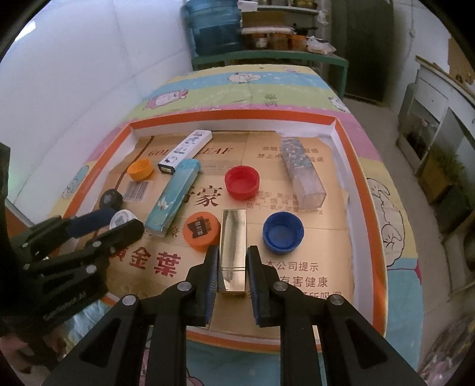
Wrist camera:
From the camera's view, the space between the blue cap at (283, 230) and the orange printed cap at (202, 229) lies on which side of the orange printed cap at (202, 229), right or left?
right
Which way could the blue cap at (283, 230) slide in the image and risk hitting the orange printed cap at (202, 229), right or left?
left
